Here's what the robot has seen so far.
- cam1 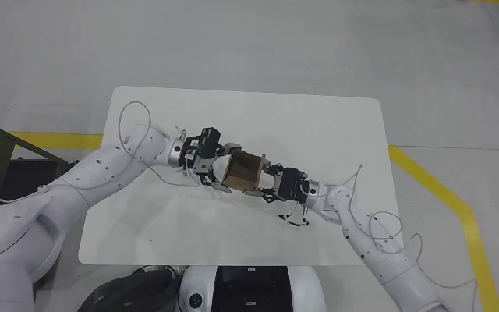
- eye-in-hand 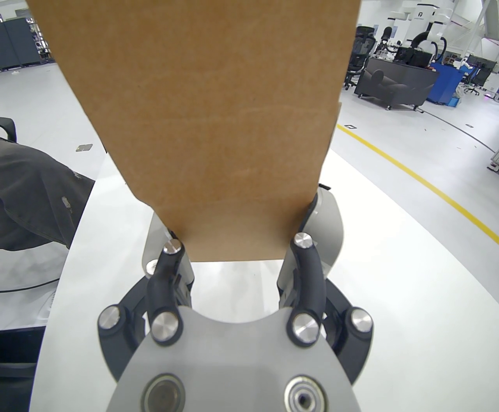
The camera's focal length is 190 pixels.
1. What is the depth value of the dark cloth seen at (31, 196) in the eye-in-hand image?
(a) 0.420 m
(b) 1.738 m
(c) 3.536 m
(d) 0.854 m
a
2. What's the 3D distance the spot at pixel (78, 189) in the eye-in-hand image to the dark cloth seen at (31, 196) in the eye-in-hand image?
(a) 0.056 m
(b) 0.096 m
b
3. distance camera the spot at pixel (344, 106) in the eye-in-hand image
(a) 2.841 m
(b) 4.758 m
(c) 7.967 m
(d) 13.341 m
a
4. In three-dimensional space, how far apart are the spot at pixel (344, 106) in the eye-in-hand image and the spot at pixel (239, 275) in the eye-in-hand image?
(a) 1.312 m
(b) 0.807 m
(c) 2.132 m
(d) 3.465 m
d
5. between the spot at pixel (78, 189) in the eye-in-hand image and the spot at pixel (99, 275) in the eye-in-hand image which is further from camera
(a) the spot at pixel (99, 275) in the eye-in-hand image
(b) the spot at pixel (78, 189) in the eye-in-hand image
b
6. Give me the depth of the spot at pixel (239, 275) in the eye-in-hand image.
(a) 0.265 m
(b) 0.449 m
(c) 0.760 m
a
